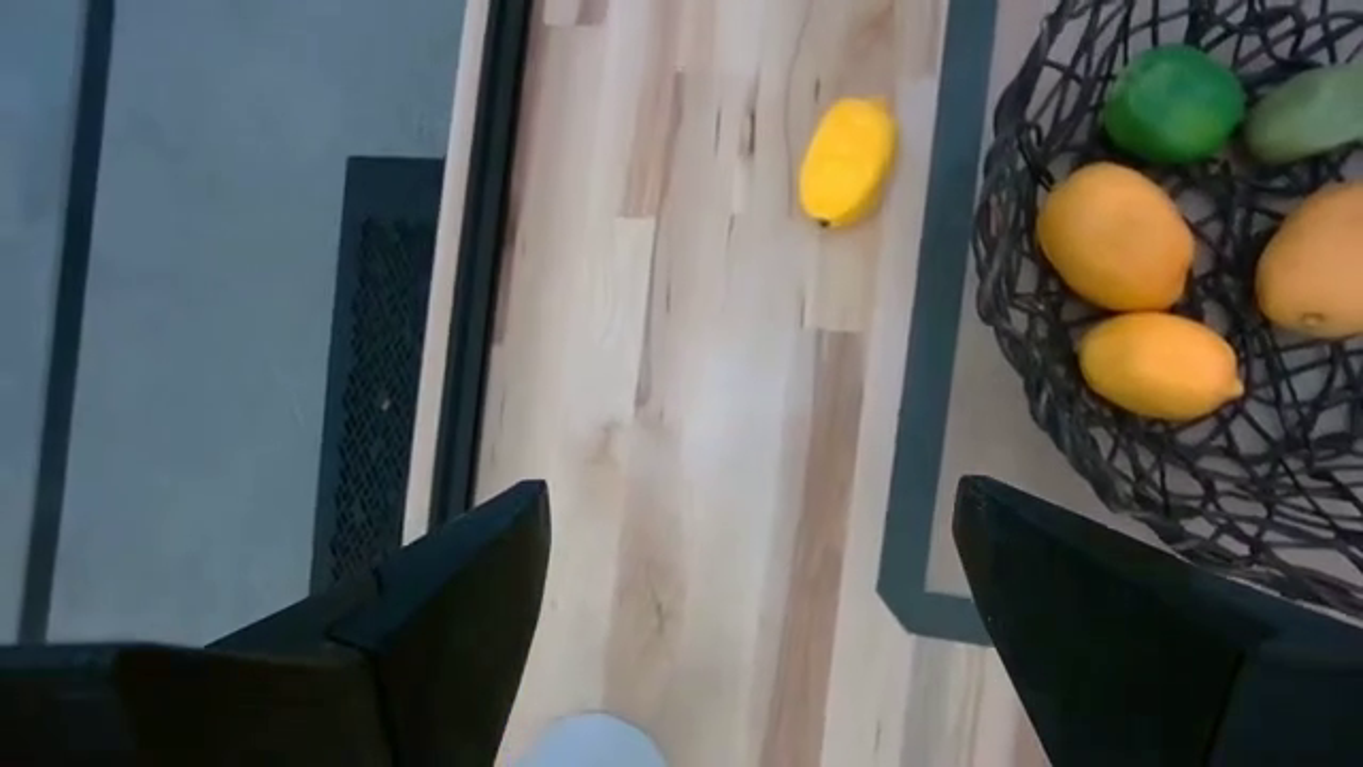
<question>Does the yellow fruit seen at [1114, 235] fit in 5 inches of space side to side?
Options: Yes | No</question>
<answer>Yes</answer>
